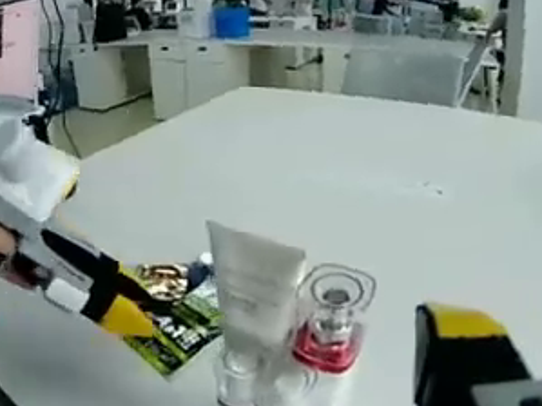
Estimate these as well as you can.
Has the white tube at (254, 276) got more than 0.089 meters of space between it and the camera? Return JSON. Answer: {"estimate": true}
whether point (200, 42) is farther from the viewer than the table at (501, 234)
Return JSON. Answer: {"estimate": true}
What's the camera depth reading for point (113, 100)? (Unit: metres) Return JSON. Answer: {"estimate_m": 3.55}
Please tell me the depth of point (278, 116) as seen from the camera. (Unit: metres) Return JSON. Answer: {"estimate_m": 0.99}
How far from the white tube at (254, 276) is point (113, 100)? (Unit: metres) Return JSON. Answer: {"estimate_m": 3.86}
